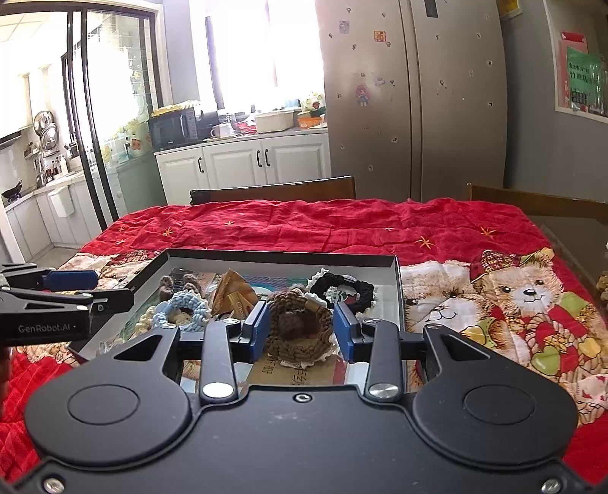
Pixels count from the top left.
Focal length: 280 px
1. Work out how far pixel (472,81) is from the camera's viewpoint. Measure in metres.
About 0.986 metres.
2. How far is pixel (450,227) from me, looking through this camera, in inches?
About 16.8 inches.
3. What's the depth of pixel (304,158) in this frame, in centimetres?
About 170.7 centimetres.
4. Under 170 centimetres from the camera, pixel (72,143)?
No.
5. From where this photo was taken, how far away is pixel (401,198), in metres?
About 1.332 metres.
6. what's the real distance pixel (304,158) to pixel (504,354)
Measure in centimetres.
About 163.4 centimetres.
